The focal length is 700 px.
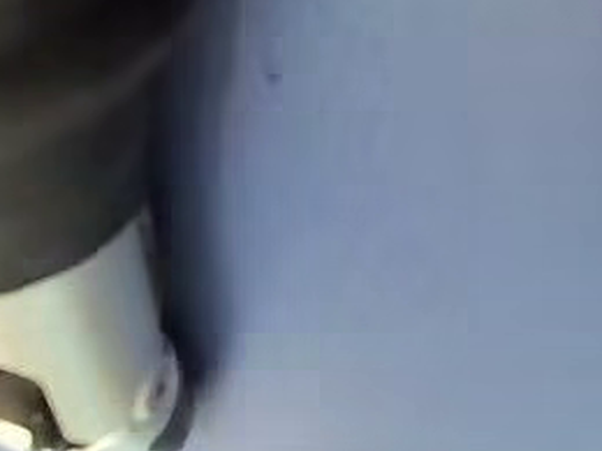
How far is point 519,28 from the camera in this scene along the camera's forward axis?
0.346 feet

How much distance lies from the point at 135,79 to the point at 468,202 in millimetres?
70

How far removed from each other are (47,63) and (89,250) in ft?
0.08

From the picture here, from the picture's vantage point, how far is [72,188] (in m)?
0.07

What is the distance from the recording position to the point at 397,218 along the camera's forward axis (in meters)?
0.12

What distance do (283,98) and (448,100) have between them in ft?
0.09

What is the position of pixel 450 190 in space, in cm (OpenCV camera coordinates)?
(2.5, -0.6, 11.8)

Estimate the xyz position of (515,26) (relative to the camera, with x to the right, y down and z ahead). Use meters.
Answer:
(0.032, -0.030, 0.105)

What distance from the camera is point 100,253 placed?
7.8 centimetres

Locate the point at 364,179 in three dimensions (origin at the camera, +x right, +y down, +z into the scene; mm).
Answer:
(10, -8, 114)

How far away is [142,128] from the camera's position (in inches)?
2.93

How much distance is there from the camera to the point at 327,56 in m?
0.10

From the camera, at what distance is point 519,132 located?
4.42 inches

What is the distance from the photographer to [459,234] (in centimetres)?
12.1

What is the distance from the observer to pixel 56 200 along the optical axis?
0.07 meters

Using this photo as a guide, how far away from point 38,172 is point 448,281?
0.249 feet
